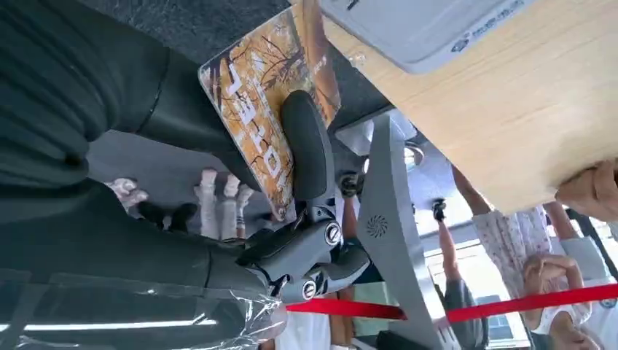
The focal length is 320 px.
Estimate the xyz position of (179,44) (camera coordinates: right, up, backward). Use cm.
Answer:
(-43.6, 44.8, -105.2)

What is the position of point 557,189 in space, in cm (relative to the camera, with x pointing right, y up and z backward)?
(36.9, -1.9, -46.4)

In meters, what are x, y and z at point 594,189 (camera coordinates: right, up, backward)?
(0.364, -0.016, -0.399)

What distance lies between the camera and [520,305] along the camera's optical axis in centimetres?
130.0

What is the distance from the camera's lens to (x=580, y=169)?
405 millimetres

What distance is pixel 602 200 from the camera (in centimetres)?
39.4

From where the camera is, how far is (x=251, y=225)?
233.1 cm

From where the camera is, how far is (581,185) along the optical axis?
16.31 inches

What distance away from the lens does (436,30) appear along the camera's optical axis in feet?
0.531

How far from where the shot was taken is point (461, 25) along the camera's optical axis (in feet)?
0.525

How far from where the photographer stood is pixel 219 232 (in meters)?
1.795

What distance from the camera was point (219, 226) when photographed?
181.2 cm
